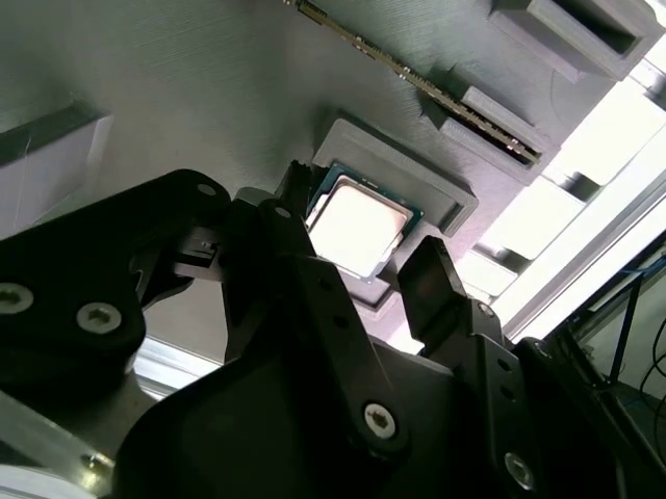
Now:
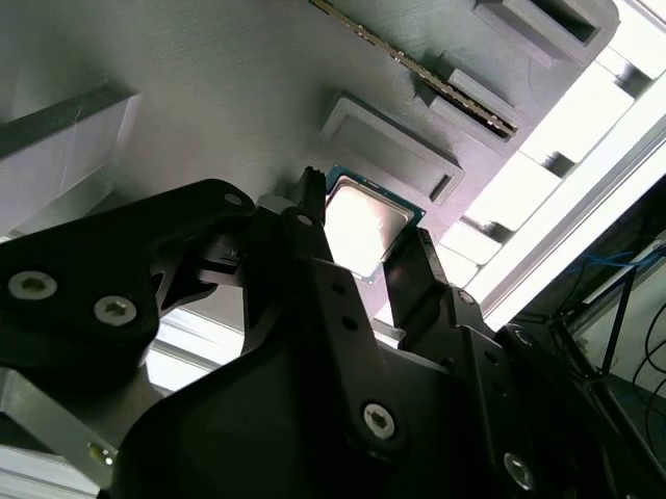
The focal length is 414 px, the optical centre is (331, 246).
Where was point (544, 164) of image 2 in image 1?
[564, 186]
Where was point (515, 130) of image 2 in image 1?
[539, 156]
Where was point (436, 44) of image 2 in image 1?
[446, 56]
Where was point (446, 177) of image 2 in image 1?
[458, 205]
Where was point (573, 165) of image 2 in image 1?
[599, 188]
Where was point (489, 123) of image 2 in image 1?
[509, 147]
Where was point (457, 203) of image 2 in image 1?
[470, 231]
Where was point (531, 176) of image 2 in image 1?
[550, 199]
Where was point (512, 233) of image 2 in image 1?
[529, 262]
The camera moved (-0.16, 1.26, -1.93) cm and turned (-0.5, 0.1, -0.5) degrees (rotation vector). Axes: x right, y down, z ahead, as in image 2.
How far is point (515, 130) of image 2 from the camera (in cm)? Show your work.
In image 1: (539, 156)
Lens distortion: small
With the camera's turn undone = (539, 156) rotated by (0.5, -0.1, 0.5) degrees = (539, 154)
Parallax in x = 539 - 515 = 24 px
Pixels from centre = 539 - 331 = 208 px
Depth = (focal length * move right - pixels from centre * move ahead) / parallax = (414 * (-0.16) - 208 * (-1.93)) / 24 = (-66.24 - (-401.44)) / 24 = 335.2 / 24 = 14.0 cm
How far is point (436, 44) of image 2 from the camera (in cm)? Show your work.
In image 1: (446, 56)
Lens distortion: small
With the camera's turn undone = (446, 56) rotated by (0.5, -0.1, 0.5) degrees = (447, 53)
Parallax in x = 447 - 436 = 11 px
Pixels from centre = 447 - 331 = 116 px
Depth = (focal length * move right - pixels from centre * move ahead) / parallax = (414 * (-0.16) - 116 * (-1.93)) / 11 = (-66.24 - (-223.88)) / 11 = 157.64 / 11 = 14.3 cm
